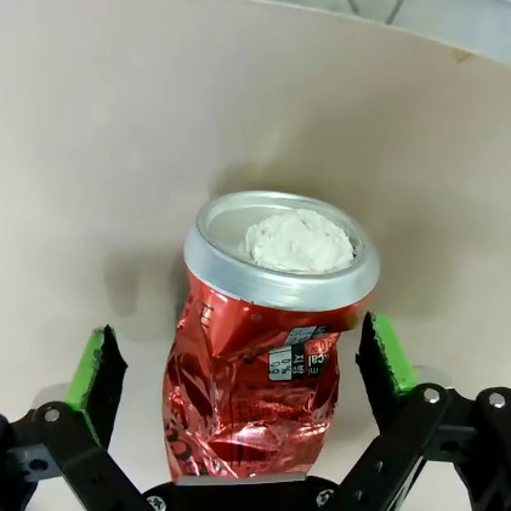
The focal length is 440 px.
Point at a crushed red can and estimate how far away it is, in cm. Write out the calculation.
Position in the image: (249, 384)
Edges: (178, 327), (335, 352)
Span in pixels = √((335 - 178)² + (352 - 327)²) = 159 px
Actual span ≈ 4.3 cm
Depth = focal length × actual span / span in pixels = 440 × 4.3 / 159 = 11.9 cm
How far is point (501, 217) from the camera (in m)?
0.13
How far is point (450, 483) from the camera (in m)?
0.21
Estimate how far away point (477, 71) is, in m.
0.11
